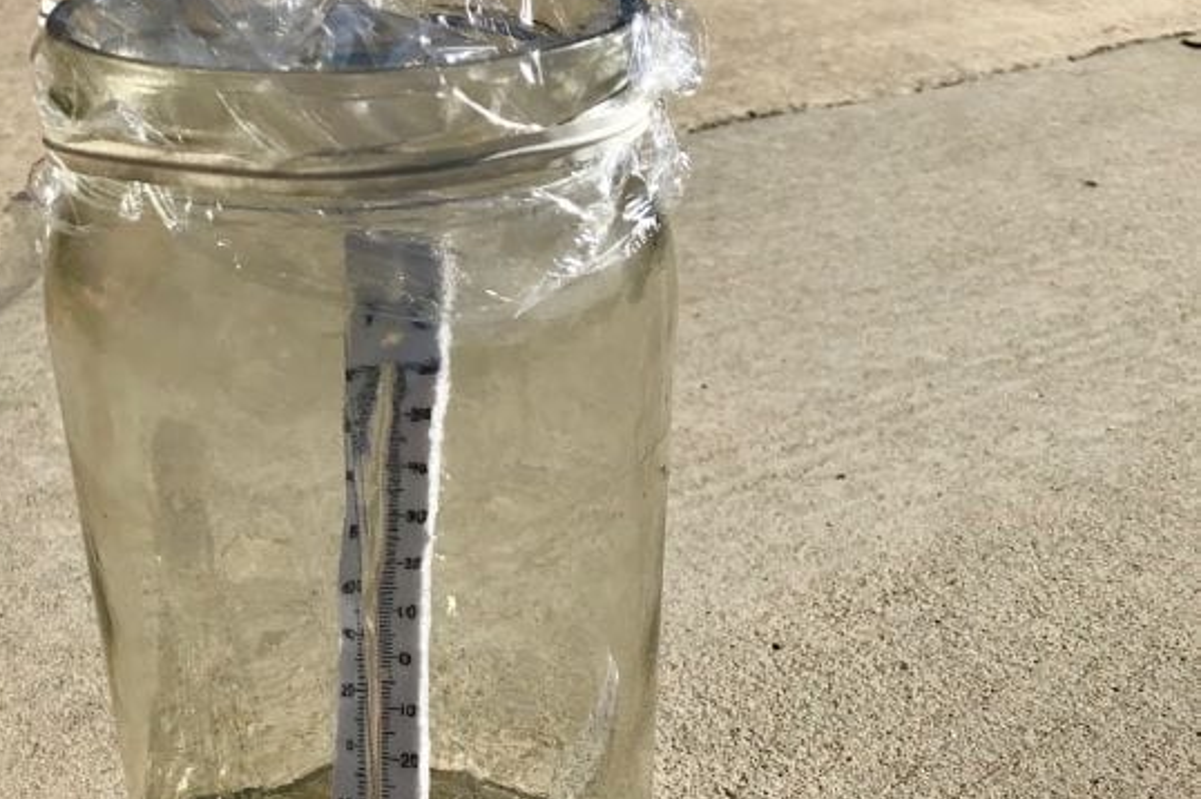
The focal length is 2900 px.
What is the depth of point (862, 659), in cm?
70.1
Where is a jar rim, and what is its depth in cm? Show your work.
Position in the image: (364, 97)
Edge pixels: (39, 101), (646, 56)
Span in the image = √((646 − 39)² + (101 − 56)²) = 609 px
Actual span ≈ 10.5 cm
Depth = focal length × actual span / span in the image = 2900 × 10.5 / 609 = 50.0 cm
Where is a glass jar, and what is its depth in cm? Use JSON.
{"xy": [302, 483], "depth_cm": 57.7}
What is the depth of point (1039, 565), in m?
0.741
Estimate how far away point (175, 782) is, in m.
0.619
